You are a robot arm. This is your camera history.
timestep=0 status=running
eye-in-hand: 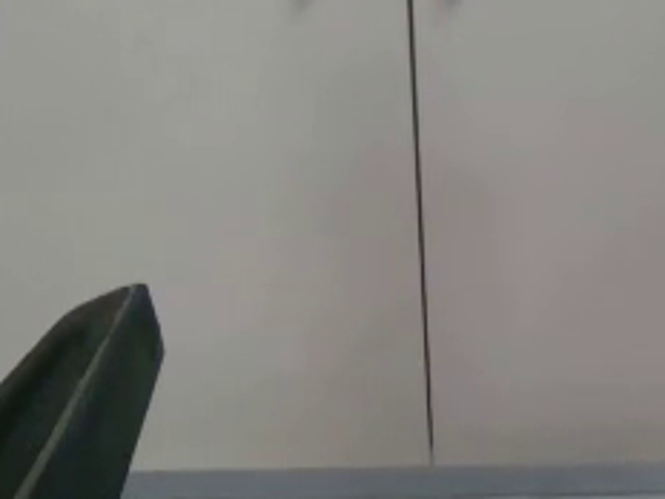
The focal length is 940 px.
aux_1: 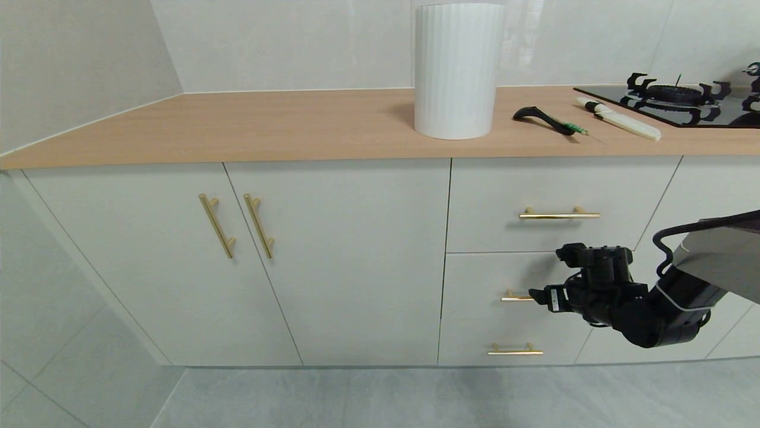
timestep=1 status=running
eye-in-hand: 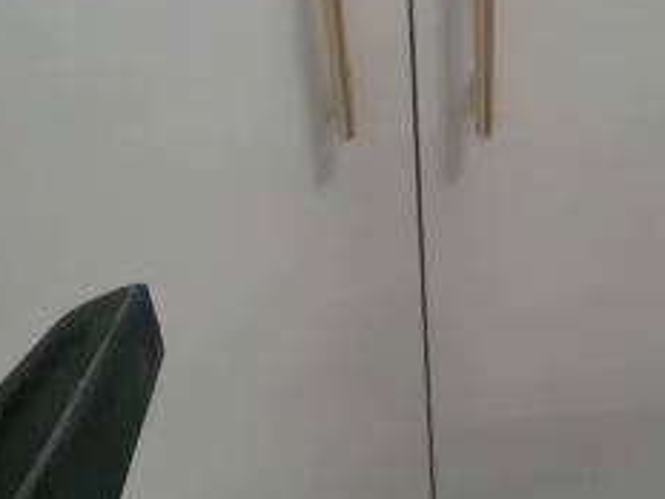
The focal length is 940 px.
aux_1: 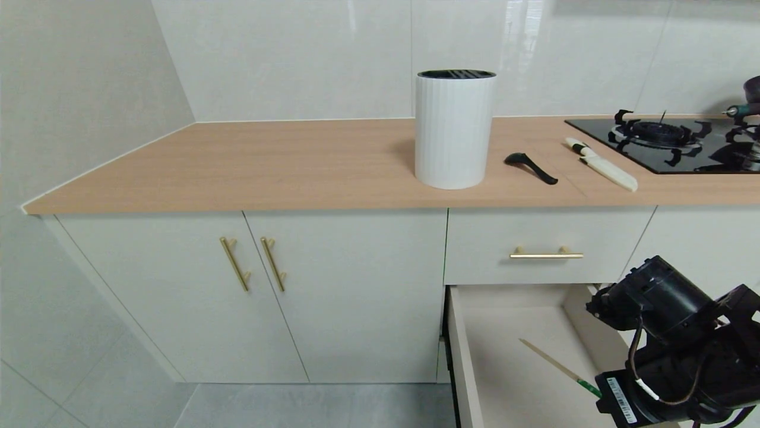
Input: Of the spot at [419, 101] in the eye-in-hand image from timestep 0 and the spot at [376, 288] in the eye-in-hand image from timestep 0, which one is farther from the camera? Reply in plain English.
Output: That would be the spot at [376, 288] in the eye-in-hand image from timestep 0.
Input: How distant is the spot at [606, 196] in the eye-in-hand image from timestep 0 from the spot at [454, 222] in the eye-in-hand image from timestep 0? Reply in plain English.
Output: Somewhere around 103 millimetres.
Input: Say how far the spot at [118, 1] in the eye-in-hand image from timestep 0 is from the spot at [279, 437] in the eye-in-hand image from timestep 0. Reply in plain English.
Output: Estimated: 372 millimetres.
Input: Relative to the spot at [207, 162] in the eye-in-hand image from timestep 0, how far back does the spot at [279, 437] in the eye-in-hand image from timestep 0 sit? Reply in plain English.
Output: My estimate is 154 millimetres.
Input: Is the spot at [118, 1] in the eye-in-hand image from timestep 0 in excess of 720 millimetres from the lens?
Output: no
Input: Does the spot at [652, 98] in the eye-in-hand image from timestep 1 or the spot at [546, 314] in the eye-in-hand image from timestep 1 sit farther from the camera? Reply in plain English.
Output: The spot at [546, 314] in the eye-in-hand image from timestep 1 is the farther one.
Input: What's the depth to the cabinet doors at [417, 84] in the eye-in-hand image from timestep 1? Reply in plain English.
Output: 567 millimetres, roughly.
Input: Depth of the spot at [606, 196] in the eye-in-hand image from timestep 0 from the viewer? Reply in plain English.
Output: The spot at [606, 196] in the eye-in-hand image from timestep 0 sits about 604 millimetres away.
